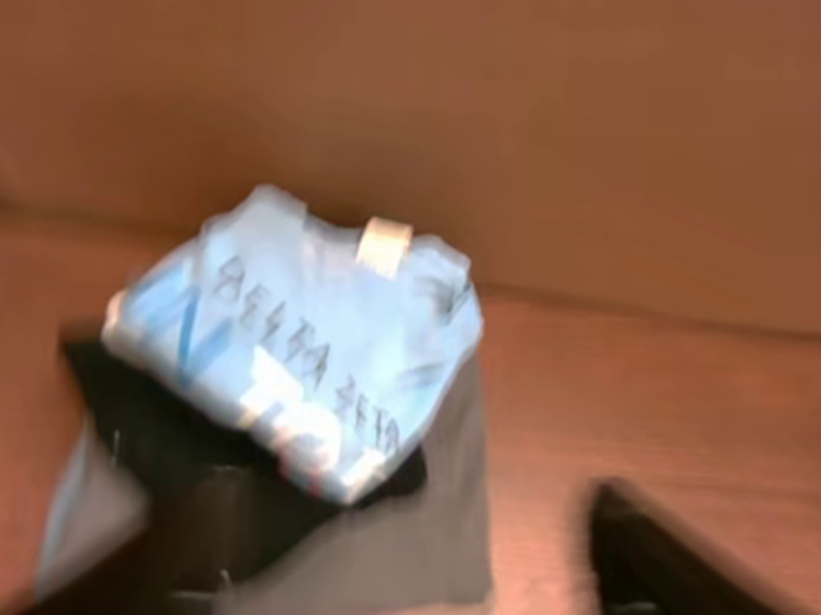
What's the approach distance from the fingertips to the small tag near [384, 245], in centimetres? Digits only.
28.9
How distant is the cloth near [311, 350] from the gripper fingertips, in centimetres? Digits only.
25.2
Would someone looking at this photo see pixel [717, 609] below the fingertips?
yes
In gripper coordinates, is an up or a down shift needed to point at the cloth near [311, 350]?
down
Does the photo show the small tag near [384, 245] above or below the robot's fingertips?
above
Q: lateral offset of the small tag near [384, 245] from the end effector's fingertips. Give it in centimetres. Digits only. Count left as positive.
2.1
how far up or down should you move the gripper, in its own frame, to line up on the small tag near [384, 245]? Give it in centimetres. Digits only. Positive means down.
7.1
